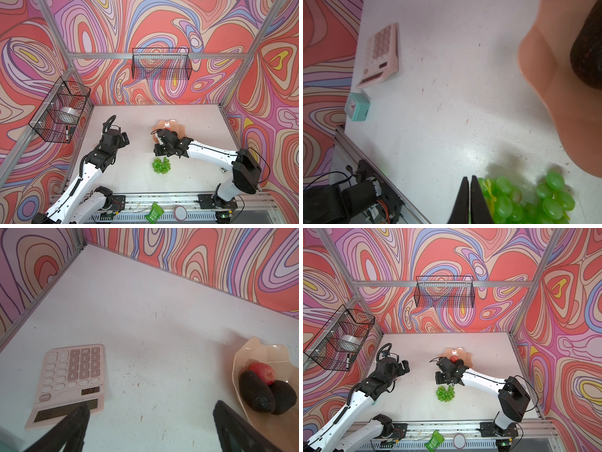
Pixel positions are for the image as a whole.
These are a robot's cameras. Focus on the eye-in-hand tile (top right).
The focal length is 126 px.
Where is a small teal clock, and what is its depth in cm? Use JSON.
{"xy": [357, 106], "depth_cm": 34.4}
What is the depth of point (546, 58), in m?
0.131
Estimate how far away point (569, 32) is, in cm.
13.5
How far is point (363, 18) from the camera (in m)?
0.384
